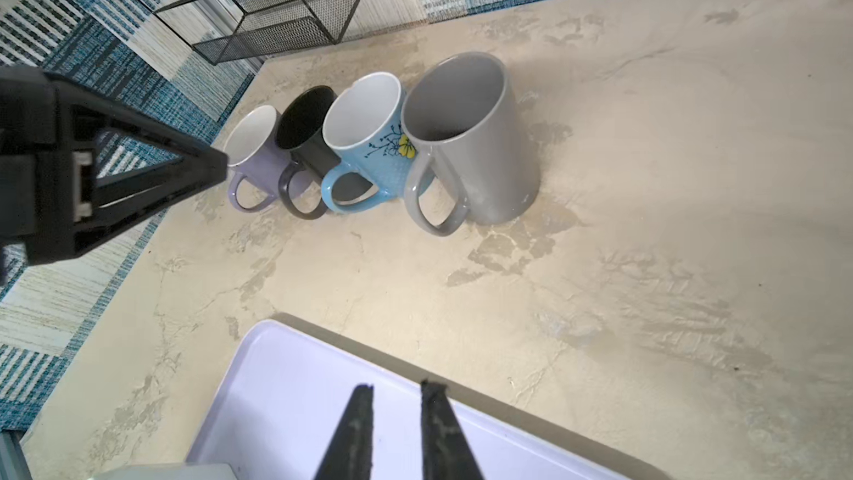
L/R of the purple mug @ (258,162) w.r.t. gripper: Left
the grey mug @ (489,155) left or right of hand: Right
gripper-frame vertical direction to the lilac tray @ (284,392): Down
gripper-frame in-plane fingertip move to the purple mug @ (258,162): 15.6 centimeters left and 7.2 centimeters down
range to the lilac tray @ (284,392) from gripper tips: 29.6 centimeters
